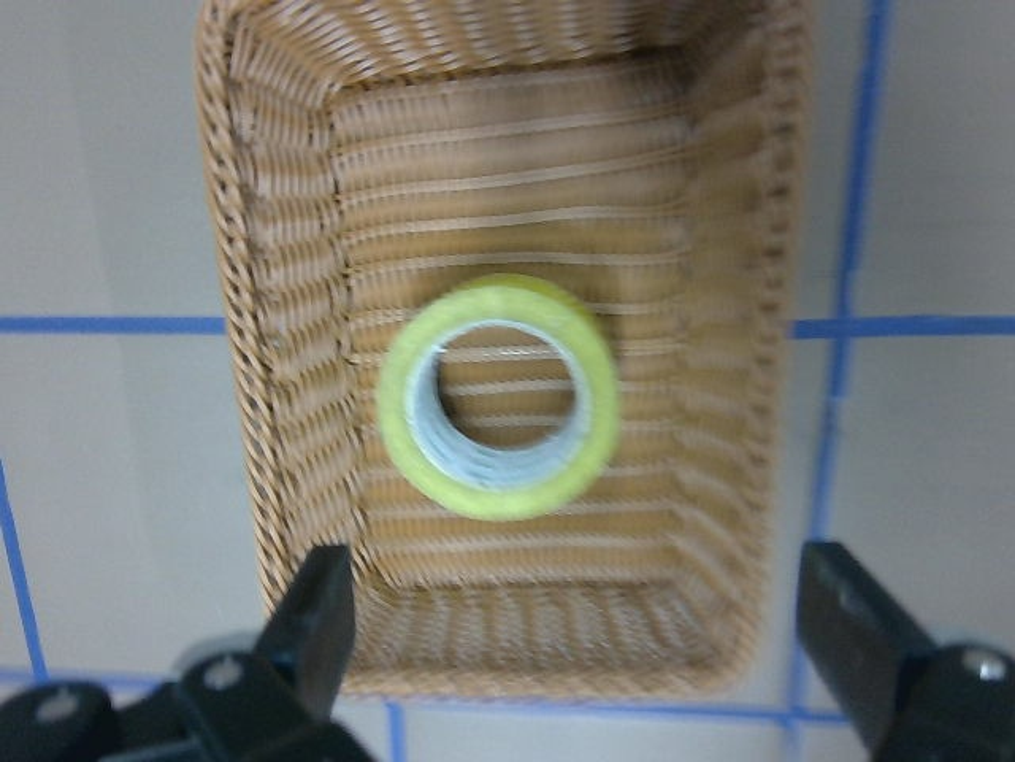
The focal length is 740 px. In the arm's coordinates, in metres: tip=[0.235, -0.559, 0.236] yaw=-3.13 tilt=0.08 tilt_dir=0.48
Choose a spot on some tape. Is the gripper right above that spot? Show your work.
Tape: pixel (500, 399)
Going straight down, the gripper lands at: (582, 365)
Error right in the picture ≈ -0.044 m
Error up in the picture ≈ -0.028 m
Picture right, in the arm's axes = (cos(yaw), sin(yaw)) = (cos(-3.13), sin(-3.13)) = (-1.000, -0.012)
Picture up, in the arm's axes = (-sin(yaw), cos(yaw)) = (0.012, -1.000)
Move = error right · picture right + error up · picture up = -0.044 · (-1.000, -0.012) + (-0.028) · (0.012, -1.000) = (0.044, 0.029) m
New position = tip + move = (0.235, -0.559) + (0.044, 0.029) = (0.279, -0.530) m
Length of the move = √(0.044² + 0.029²) = 0.053 m
Lined up (within 0.02 m)? 0.053 ≥ 0.02, so no
